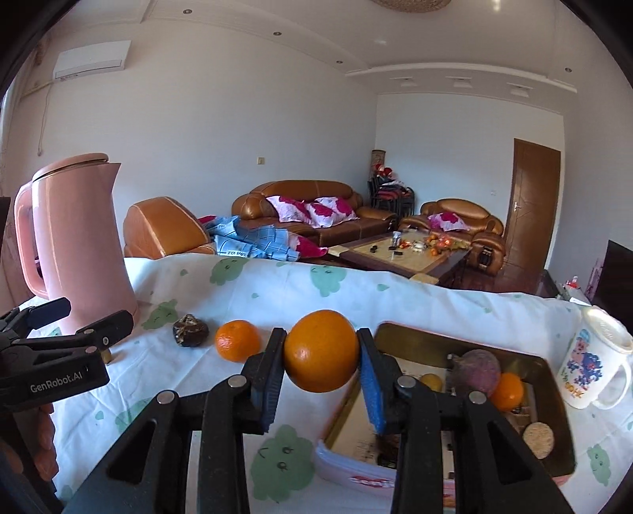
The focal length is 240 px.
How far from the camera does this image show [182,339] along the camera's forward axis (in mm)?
227

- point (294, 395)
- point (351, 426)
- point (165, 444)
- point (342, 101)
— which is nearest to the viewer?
point (165, 444)

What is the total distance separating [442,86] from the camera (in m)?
2.741

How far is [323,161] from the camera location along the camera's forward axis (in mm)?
3336

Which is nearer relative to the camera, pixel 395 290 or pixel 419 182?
pixel 395 290

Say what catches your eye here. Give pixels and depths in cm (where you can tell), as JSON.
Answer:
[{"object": "yellow fruit", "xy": [431, 381]}, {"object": "pink tin tray", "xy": [542, 382]}, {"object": "purple fruit", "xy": [477, 372], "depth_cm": 16.2}, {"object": "white printed mug", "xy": [594, 363]}]

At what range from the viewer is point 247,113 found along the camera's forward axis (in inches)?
88.62

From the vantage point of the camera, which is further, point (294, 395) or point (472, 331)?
point (472, 331)

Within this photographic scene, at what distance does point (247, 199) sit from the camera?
2.432 meters

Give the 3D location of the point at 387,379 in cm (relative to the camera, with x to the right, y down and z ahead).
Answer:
(2.4, 3.7, 7.6)

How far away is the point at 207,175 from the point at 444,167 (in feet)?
11.862

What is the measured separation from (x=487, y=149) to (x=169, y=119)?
4.407 metres

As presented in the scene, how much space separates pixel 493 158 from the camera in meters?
2.873

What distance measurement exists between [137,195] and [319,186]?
87.71 inches

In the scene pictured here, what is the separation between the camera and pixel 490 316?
0.238m

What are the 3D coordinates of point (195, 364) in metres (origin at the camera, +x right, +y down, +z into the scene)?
(-0.128, 0.095, 0.215)

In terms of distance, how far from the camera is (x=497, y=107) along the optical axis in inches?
97.57

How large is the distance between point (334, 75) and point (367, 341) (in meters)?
4.237
